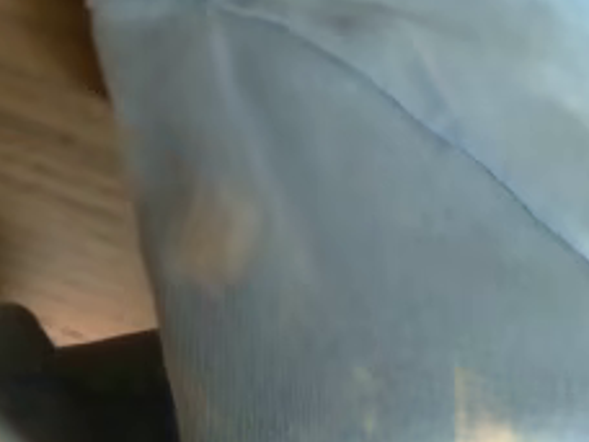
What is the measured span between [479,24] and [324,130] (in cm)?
4.7

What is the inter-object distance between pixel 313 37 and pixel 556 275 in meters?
0.10

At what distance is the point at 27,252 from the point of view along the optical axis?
0.686ft

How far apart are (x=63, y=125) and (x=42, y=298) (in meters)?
0.05

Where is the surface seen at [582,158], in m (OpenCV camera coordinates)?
(0.078, -0.017, 0.240)

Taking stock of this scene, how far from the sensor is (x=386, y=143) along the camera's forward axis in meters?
0.22

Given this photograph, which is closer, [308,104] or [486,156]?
[308,104]

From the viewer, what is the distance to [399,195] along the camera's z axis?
0.735 feet

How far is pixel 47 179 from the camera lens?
202 mm

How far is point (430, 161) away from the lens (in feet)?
0.74

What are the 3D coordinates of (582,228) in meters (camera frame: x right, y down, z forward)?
(0.082, 0.002, 0.250)

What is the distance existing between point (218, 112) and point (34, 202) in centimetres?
5.1

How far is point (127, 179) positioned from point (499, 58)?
3.92 inches

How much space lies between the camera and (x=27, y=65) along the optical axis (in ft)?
0.62

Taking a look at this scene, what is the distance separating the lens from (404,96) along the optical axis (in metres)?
0.22

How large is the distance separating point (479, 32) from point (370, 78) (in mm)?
29

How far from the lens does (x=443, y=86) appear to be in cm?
22.1

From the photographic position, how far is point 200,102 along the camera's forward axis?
0.649 feet

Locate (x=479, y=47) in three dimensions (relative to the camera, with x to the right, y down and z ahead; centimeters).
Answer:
(4.6, -4.3, 21.9)
